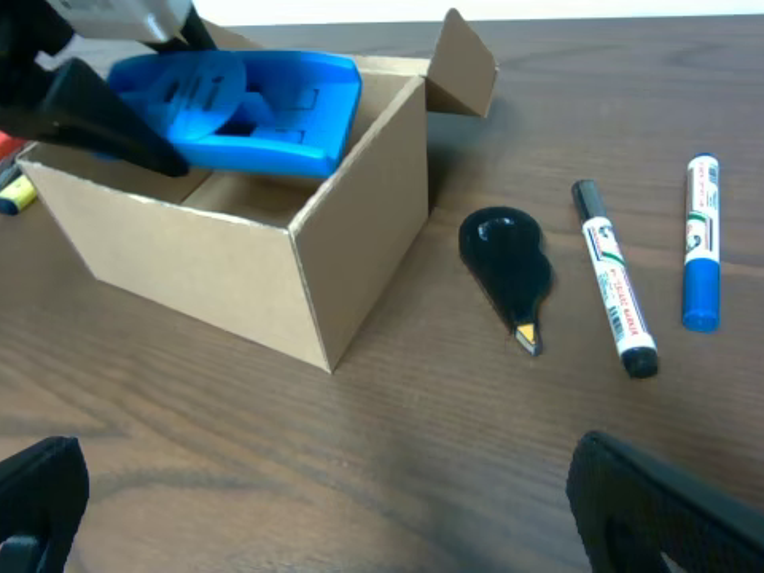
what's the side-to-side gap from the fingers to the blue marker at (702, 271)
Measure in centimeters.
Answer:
right 19.2
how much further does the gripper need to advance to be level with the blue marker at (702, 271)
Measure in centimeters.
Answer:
16.8
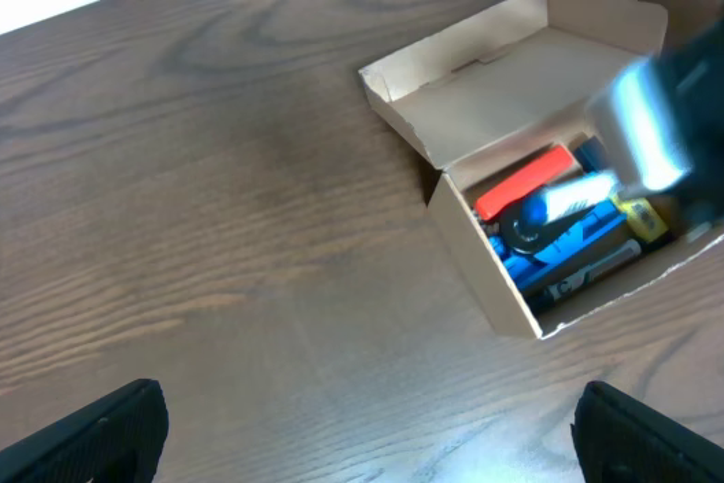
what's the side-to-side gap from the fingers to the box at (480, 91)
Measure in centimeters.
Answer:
right 9.7
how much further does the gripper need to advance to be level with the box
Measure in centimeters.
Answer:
32.6
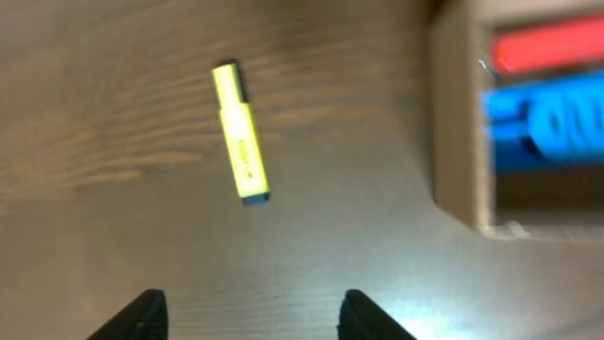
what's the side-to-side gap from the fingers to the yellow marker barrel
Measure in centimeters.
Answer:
left 0.7
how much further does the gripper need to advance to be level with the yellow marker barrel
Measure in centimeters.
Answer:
22.2
